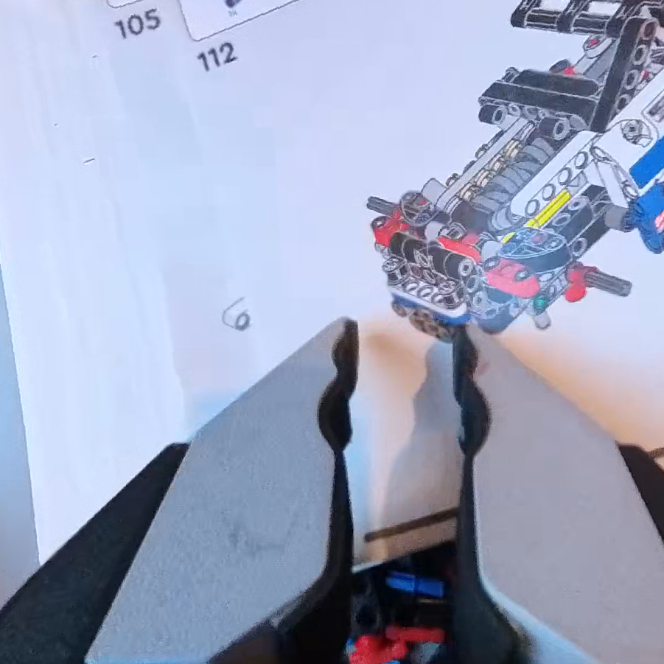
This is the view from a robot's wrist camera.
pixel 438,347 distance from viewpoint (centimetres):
15.3
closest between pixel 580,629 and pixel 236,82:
pixel 580,629
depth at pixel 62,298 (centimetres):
18.8
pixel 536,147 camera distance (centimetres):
15.7
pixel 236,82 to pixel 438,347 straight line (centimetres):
9.8
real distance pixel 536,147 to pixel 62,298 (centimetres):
14.2
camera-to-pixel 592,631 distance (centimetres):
6.1
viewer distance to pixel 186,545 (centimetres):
7.8
